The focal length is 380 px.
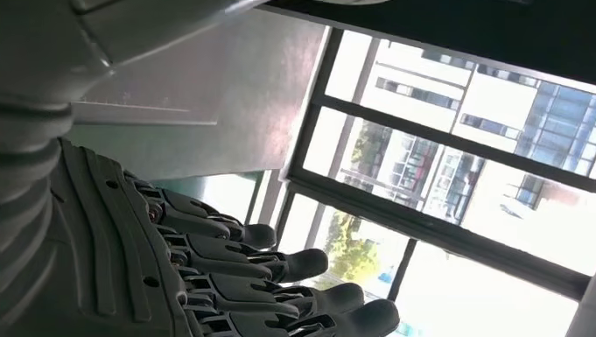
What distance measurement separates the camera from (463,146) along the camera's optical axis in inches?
79.53

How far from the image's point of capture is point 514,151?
1.937 metres

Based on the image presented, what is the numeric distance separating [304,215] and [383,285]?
62.4 centimetres

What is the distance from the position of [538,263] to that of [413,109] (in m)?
1.033

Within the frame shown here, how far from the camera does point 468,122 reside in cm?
202.6

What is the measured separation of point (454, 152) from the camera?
6.711 ft

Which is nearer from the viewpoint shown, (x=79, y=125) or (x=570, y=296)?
(x=79, y=125)

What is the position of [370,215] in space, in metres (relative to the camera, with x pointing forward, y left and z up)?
(2.147, -0.419, -0.272)

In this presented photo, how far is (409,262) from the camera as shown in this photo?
2.069 m

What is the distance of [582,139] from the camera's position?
1.828m

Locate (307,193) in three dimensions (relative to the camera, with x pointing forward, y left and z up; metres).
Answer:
(2.291, -0.061, -0.155)

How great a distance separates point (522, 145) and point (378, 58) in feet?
3.035

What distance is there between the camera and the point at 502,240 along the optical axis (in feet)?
6.353

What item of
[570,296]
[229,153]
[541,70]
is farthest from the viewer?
[570,296]

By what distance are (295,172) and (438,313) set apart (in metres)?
1.151

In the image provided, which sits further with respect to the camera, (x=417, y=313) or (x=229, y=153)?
(x=417, y=313)

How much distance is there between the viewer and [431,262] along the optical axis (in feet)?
6.661

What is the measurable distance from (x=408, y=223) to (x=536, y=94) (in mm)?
958

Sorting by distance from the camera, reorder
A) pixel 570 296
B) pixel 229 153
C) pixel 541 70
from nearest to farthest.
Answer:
pixel 541 70 → pixel 229 153 → pixel 570 296

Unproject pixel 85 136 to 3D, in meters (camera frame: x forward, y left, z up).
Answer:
(0.332, 0.183, 0.027)

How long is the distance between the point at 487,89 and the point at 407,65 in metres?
0.459

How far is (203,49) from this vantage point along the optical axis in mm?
406

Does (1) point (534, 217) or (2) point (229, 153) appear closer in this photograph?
(2) point (229, 153)
